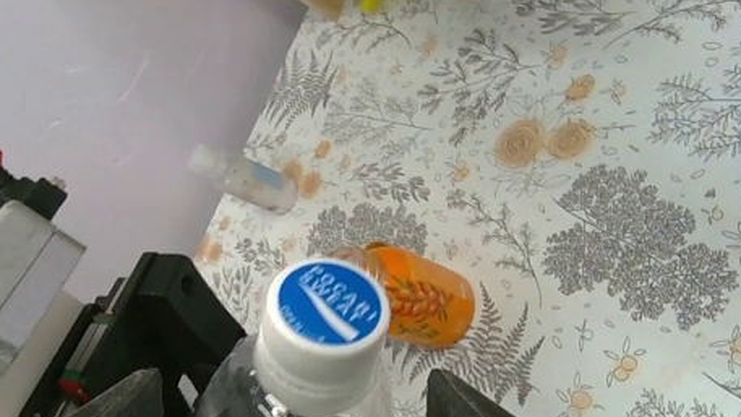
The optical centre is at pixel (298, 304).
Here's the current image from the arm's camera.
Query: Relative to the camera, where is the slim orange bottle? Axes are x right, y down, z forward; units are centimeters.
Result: (9.1, -0.4, 43.9)
